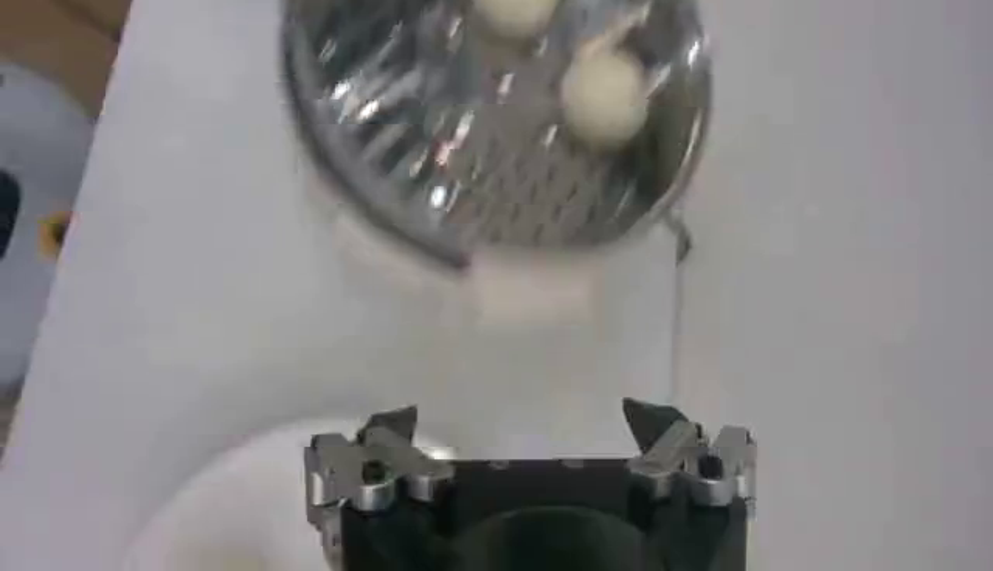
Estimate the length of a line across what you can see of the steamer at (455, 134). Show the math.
Physical span ≈ 27.3 cm
Endpoints: (300, 134), (705, 134)
Span in the image = 705 - 300 = 405 px
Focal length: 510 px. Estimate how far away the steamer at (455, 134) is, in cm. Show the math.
Depth = focal length × physical span / span in the image = 510 × 27.3 / 405 = 34.4 cm
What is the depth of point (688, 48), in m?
0.38
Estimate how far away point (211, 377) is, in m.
0.41
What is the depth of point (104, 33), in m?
1.05
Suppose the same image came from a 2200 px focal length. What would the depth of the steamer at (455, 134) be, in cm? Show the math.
Depth = focal length × physical span / span in the image = 2200 × 27.3 / 405 = 148.3 cm
